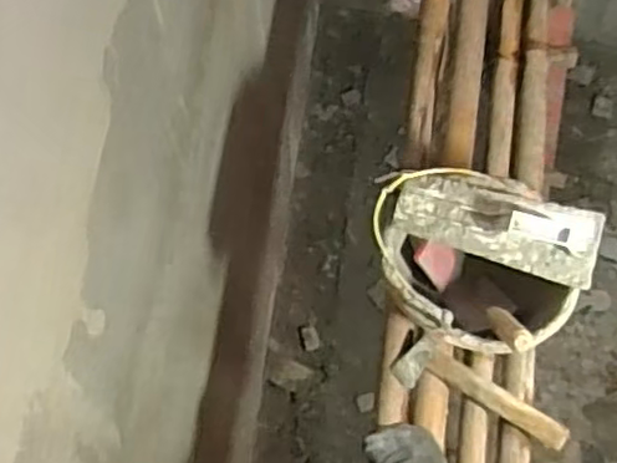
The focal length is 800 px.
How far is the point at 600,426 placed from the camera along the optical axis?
246.9 cm

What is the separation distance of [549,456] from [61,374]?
184.2 centimetres

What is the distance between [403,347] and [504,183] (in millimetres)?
305

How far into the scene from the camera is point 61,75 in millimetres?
727

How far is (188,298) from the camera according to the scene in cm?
131.8

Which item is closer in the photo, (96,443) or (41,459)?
(41,459)

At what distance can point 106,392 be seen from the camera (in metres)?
0.949

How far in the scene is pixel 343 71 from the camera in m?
2.743

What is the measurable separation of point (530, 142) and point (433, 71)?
0.211 metres

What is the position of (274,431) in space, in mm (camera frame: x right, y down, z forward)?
(-105, 631, 2568)

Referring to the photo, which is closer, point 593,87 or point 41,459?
point 41,459

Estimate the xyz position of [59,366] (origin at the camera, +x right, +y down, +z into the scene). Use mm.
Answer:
(-242, 131, 798)

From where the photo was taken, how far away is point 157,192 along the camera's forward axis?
3.480 feet

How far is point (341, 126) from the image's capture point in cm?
277.0

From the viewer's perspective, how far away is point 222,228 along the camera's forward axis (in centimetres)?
182.7

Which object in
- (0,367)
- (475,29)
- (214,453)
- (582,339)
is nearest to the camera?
(0,367)

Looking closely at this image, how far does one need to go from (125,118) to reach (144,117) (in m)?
0.071

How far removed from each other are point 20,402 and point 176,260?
1.656ft

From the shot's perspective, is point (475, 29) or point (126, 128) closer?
point (126, 128)

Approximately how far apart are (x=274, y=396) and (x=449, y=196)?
5.258 feet

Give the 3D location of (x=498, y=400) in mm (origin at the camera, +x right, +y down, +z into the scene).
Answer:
(279, 246, 1170)

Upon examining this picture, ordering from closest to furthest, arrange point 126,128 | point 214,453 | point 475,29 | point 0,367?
point 0,367 < point 126,128 < point 475,29 < point 214,453

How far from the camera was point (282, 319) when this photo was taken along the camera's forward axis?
2.595 metres
